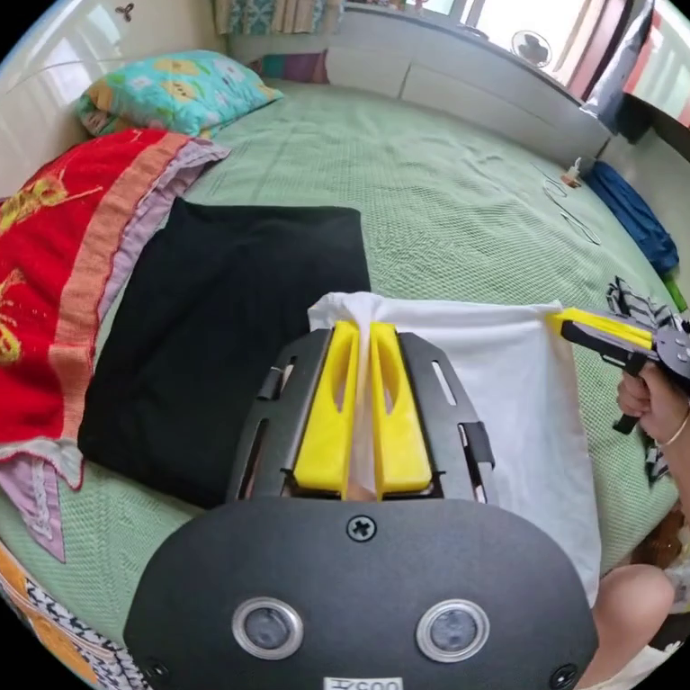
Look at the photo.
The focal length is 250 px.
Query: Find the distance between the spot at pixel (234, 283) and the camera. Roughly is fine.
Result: 25 centimeters from the camera.
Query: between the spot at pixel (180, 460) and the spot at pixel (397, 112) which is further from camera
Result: The spot at pixel (397, 112) sits farther back.
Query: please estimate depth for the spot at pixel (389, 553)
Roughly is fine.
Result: Depth: 4 centimeters.
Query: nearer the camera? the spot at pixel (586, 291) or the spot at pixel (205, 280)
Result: The spot at pixel (205, 280).
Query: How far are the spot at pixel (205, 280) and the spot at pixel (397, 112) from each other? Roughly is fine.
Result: Roughly 102 centimeters.
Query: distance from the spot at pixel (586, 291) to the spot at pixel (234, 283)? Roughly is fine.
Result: 62 centimeters
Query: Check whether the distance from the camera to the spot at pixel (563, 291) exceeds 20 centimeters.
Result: yes
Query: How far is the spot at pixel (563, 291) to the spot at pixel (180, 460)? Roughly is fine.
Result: About 59 centimeters, straight-line.
